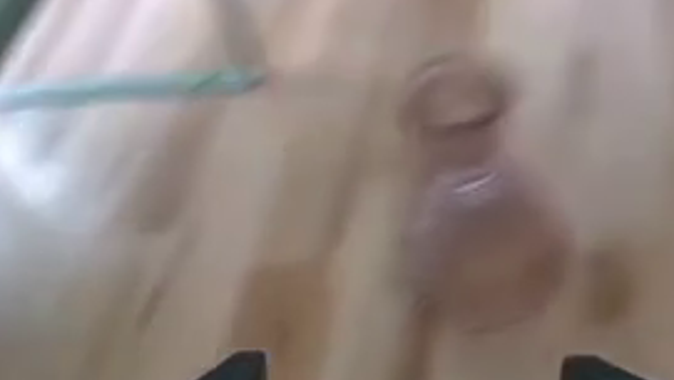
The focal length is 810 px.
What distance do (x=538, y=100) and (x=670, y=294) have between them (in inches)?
5.14

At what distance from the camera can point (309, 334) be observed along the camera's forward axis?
0.339 m

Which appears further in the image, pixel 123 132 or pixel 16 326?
pixel 123 132

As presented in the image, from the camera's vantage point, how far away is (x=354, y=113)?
0.432 m

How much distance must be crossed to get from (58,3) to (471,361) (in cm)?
42.8

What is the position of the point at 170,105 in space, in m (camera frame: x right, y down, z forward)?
(-0.097, -0.048, 0.476)

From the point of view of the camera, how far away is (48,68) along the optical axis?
53.5 cm

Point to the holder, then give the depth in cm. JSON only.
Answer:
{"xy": [473, 222], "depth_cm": 31.0}

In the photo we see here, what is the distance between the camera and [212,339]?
34.9cm

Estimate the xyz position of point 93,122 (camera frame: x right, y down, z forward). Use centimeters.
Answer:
(-14.4, -3.9, 48.1)

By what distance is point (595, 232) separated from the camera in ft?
1.120

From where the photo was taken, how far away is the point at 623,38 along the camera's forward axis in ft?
1.395

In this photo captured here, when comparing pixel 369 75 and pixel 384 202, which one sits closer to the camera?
pixel 384 202

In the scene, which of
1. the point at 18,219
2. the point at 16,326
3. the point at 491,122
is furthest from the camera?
the point at 18,219

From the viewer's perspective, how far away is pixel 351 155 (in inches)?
16.18

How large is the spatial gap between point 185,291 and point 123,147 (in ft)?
0.398

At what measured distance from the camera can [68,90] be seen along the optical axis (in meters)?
0.511

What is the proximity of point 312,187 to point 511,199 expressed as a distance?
12.6 cm
